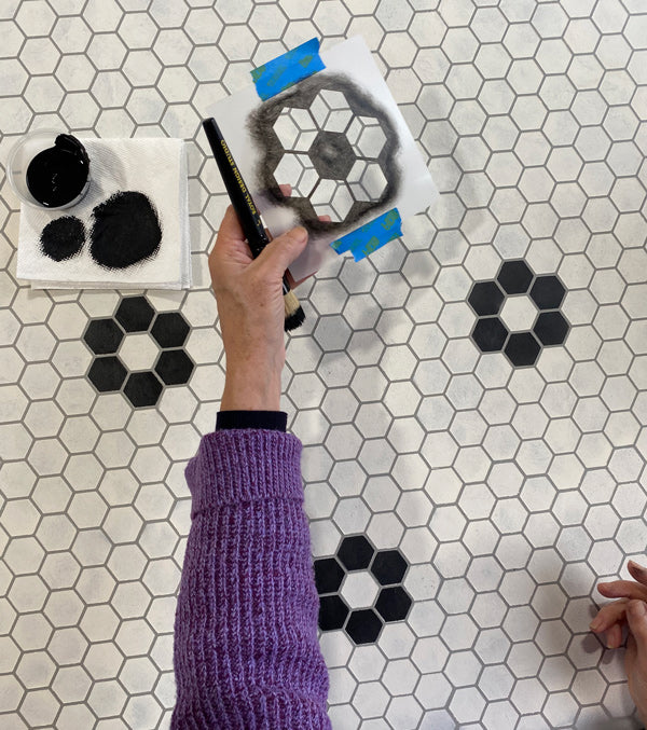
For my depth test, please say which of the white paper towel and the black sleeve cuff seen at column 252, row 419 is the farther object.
The white paper towel.
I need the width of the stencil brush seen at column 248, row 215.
Roughly 1.6 cm.
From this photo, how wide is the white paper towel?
Roughly 16.6 cm.
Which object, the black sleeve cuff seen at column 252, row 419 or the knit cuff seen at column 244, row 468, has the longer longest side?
The knit cuff.
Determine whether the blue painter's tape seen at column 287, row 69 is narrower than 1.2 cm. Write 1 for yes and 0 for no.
0
